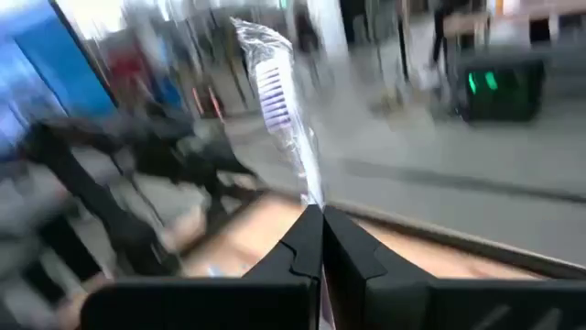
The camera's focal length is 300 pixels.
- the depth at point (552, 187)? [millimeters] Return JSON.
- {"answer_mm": 1801}
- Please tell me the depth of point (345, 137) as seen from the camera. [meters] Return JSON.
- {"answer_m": 3.107}
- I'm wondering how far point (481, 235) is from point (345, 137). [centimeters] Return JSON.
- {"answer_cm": 169.2}
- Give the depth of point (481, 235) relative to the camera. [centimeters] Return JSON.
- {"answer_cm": 163.8}
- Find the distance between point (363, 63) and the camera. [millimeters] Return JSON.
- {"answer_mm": 5229}
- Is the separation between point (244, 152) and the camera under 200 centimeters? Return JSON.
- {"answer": false}
